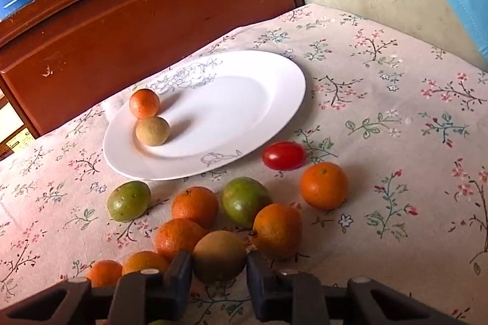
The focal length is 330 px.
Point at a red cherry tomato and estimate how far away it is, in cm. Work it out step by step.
Position in the image: (279, 156)
Edges: (262, 156), (305, 156)
Apparent size = 305 - 262 = 43 px
True size ~ 3.1 cm
Distance from the camera = focal length * true size / apparent size = 330 * 3.1 / 43 = 23.8 cm
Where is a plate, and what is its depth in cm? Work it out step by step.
Position in the image: (225, 102)
Edges: (106, 160), (299, 69)
Apparent size = sqrt((299 - 106)**2 + (160 - 69)**2) = 213 px
True size ~ 20.1 cm
Distance from the camera = focal length * true size / apparent size = 330 * 20.1 / 213 = 31.1 cm
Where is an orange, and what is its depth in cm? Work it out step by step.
Position in the image: (324, 182)
Edges: (299, 186), (348, 186)
Apparent size = 348 - 299 = 49 px
True size ~ 3.0 cm
Distance from the camera = focal length * true size / apparent size = 330 * 3.0 / 49 = 20.2 cm
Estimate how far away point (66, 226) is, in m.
0.267
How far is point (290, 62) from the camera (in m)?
0.312
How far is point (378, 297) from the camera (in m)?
0.078
